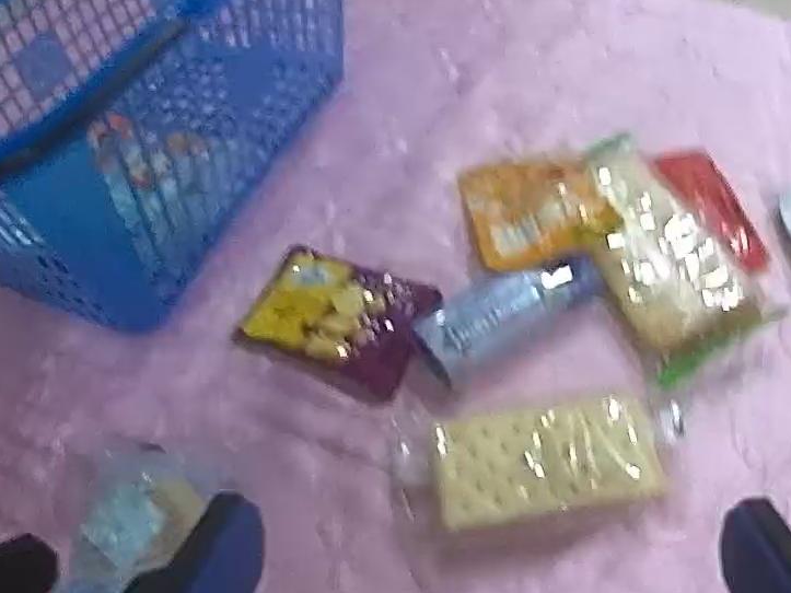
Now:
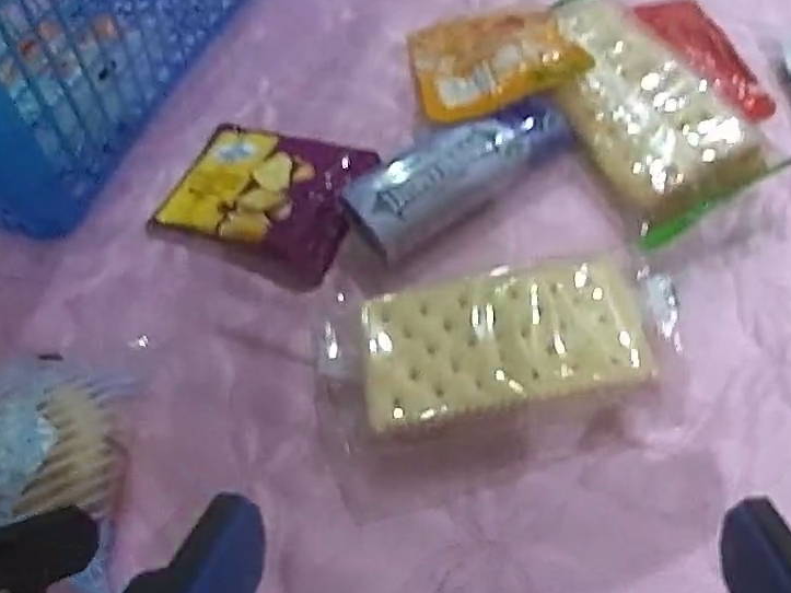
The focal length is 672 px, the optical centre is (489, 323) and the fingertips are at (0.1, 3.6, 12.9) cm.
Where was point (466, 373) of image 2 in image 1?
[519, 485]
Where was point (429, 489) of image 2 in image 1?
[486, 576]
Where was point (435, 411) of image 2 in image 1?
[494, 516]
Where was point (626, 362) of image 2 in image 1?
[642, 478]
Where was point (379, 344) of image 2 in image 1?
[450, 460]
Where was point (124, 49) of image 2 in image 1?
[211, 169]
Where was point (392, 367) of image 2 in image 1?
[460, 480]
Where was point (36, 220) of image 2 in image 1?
[126, 318]
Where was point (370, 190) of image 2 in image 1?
[437, 327]
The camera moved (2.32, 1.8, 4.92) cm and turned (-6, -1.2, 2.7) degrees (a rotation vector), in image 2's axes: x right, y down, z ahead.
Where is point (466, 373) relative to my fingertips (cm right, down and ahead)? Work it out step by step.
Match in image 1: (519, 485)
Lens distortion: small
Corrected for the turn = (519, 485) rotated by (6, 1.2, -2.7) degrees = (538, 410)
Disparity in x = 538 - 466 = 72 px
Pixels from centre = 538 - 489 = 49 px
Depth = (focal length * move right - pixels from centre * move ahead) / disparity = (672 * 2.32 - 49 * 4.92) / 72 = (1559.04 - 241.08) / 72 = 1317.96 / 72 = 18.3 cm
Right of the camera = (x - centre x) * depth / focal length = (466 - 489) * 18.3 / 672 = -0.6 cm
Down from the camera = (y - centre y) * depth / focal length = (373 - 323) * 18.3 / 672 = 1.4 cm
From the fingertips = (right, down, depth) - fingertips = (-0.6, 1.4, 18.3) - (0.1, 3.6, 12.9) = (-0.7, -2.2, 5.4) cm
If I closed now, would that point be between the fingertips? no
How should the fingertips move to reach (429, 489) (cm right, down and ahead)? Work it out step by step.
Match in image 1: (486, 576)
Lens distortion: small
Corrected for the turn = (486, 576) rotated by (6, 1.2, -2.7) degrees = (510, 498)
Disparity in x = 510 - 429 = 81 px
Pixels from centre = 510 - 489 = 21 px
Depth = (focal length * move right - pixels from centre * move ahead) / disparity = (672 * 2.32 - 21 * 4.92) / 81 = (1559.04 - 103.32) / 81 = 1455.72 / 81 = 18.0 cm
Right of the camera ~ -1.7 cm
Down from the camera ~ 4.6 cm
From the fingertips = (right, down, depth) - fingertips = (-1.7, 4.6, 18.0) - (0.1, 3.6, 12.9) = (-1.8, 1.0, 5.1) cm
If I closed now, would that point be between the fingertips? no
